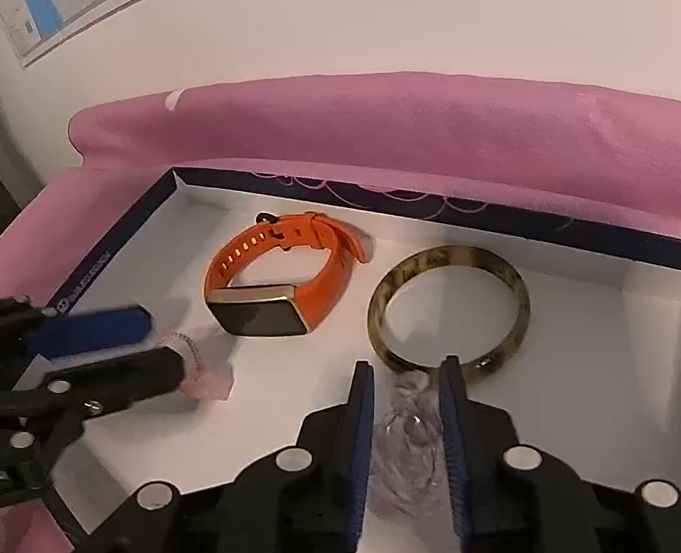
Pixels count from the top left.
### What's the z-distance of pixel column 194, row 95 from the camera in inches? Answer in JSON.
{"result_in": 13.4}

### How far away from the viewer does pixel column 617, row 401 sit in inches? Answer in JSON.
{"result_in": 4.9}

### Please tell me the depth of pixel column 213, row 58 as seen from the camera. [inches] Answer in JSON.
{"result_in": 12.5}

### What's the range from the camera to pixel column 122, row 172 in inches? Answer in JSON.
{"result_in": 14.4}

### Check which of pixel column 501, row 451 and pixel column 622, row 9 is farther from the camera. Answer in JSON.
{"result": "pixel column 622, row 9"}

### Find the depth of pixel column 586, row 240. [inches] Answer in JSON.
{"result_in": 5.7}

